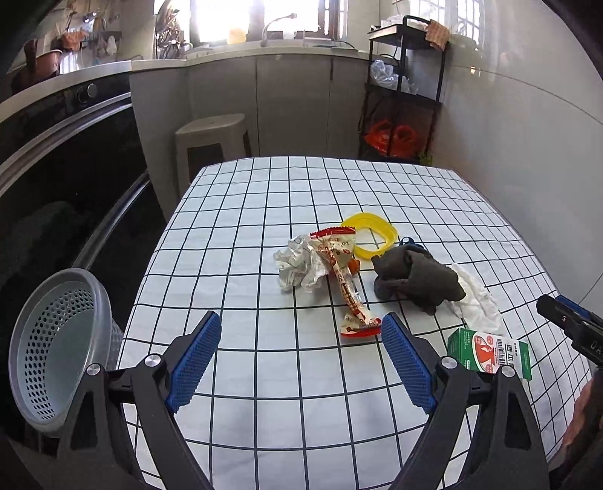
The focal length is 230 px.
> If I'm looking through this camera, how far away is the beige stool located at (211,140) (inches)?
Roughly 29.5 in.
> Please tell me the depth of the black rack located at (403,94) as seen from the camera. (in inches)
Roughly 24.4 in.
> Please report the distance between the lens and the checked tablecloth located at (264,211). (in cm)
Roughly 35.5 cm.
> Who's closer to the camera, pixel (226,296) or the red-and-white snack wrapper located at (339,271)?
The red-and-white snack wrapper located at (339,271).
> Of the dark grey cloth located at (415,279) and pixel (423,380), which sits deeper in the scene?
The dark grey cloth located at (415,279).
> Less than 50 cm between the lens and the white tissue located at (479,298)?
Yep.
